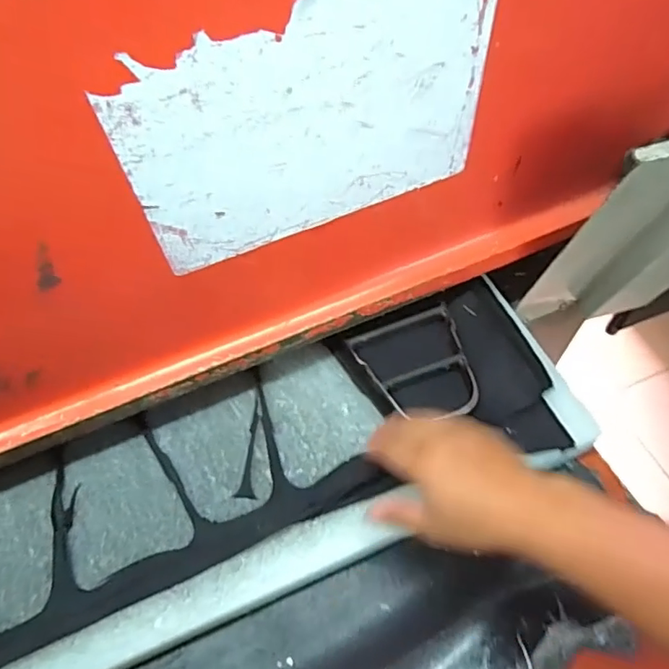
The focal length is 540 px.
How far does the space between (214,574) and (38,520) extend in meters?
0.168

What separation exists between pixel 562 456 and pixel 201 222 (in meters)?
0.375

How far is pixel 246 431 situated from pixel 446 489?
0.731 ft

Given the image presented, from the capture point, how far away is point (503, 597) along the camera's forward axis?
1.497ft

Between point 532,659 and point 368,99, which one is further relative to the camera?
point 532,659

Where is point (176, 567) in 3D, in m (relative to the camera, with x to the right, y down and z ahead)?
(-0.133, 0.197, 0.458)

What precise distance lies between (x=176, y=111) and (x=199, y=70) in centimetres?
2.7

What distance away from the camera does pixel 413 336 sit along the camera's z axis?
1.809ft

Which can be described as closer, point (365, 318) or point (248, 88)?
point (248, 88)

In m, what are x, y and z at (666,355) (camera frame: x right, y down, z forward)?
(1.089, 0.068, 1.777)

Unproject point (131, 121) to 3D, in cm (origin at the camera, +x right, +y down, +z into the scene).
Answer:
(-11.2, -11.8, 29.9)

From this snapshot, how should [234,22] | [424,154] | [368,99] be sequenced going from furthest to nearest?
[424,154], [368,99], [234,22]

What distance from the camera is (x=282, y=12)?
0.287 metres

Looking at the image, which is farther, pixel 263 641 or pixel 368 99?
pixel 263 641

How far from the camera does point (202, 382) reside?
1.601 feet

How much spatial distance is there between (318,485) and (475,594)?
16.2cm

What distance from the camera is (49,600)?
0.449 metres

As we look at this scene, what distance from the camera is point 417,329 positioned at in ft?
1.813

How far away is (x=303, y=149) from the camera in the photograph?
36.3 cm

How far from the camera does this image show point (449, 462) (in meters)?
0.371

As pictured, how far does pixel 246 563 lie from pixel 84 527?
151 millimetres

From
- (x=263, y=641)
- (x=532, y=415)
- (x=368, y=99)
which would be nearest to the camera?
(x=368, y=99)

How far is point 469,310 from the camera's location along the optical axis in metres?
0.562
